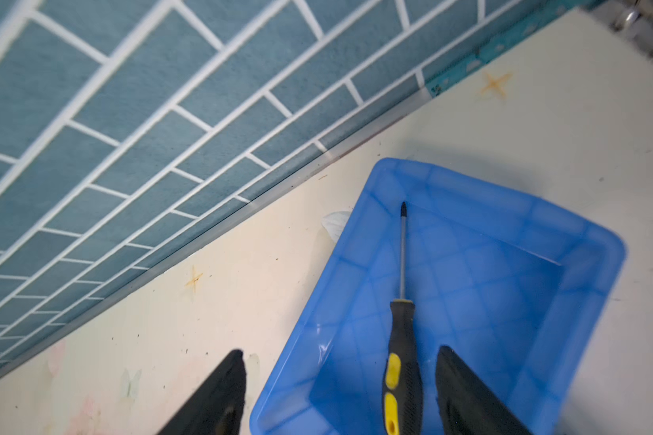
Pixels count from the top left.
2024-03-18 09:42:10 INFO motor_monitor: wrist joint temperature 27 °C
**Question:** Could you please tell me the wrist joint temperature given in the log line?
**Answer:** 27 °C

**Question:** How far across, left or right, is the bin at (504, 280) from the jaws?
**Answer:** 12.0 cm to the right

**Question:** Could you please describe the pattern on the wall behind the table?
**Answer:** The wall has a brick-like pattern of blue-grey rectangles separated by white lines.

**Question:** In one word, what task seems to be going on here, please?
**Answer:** Grasping

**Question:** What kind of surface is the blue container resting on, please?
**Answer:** A pale, stained flat surface

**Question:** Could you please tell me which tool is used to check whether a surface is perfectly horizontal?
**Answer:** A spirit level

